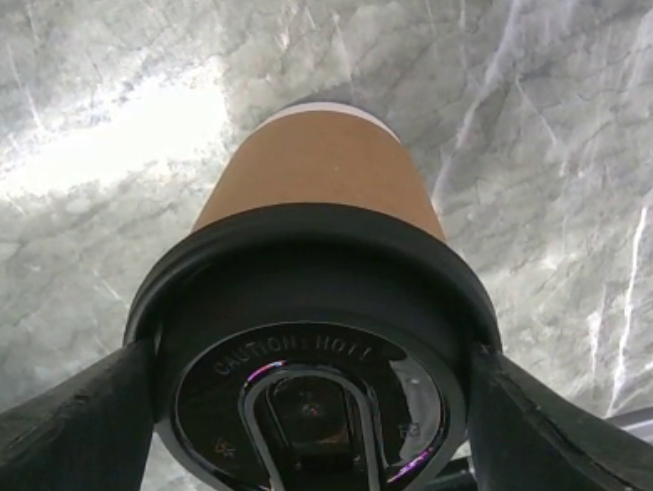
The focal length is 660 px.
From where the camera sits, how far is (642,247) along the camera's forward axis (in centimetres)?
24.6

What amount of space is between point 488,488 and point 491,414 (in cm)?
1.6

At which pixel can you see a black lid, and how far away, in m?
(312, 416), 0.152 m

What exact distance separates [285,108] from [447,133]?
0.178 ft

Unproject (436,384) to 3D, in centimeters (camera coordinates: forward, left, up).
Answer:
(14.1, -2.4, -3.0)

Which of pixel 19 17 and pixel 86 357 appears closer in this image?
pixel 19 17

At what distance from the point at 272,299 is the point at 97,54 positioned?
0.385 ft

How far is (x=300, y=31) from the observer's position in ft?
0.66

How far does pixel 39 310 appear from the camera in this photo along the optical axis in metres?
0.26

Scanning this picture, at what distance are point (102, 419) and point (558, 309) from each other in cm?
20.0

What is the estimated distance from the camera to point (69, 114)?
0.22 m

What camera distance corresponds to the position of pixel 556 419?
0.10 metres

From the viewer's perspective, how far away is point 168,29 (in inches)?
7.91

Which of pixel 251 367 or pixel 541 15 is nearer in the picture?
pixel 251 367

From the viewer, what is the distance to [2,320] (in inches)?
10.50

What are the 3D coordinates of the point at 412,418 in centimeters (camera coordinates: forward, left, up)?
(14.9, -2.0, -4.0)

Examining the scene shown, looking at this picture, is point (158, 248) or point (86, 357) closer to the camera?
point (158, 248)

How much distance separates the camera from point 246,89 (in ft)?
0.69
